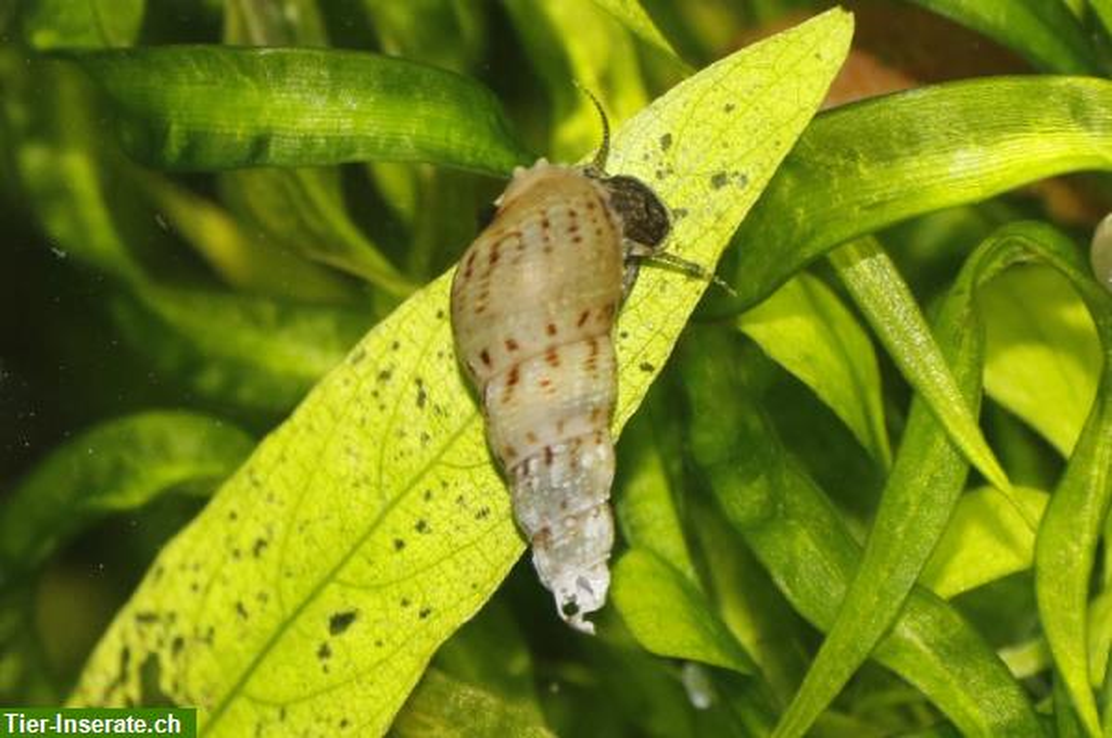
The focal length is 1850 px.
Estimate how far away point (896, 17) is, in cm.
11.8
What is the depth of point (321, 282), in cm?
11.5
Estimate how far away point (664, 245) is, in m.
0.089
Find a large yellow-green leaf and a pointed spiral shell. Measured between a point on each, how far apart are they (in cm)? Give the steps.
Large yellow-green leaf: pixel (423, 462), depth: about 8.8 cm
Pointed spiral shell: pixel (549, 368), depth: about 8.9 cm
Offset across the image: about 0.8 cm
Depth offset = 8.9 - 8.8 = 0.1 cm
Distance = sqrt(offset across the image^2 + depth offset^2) = sqrt(0.8^2 + 0.1^2) = 0.8 cm
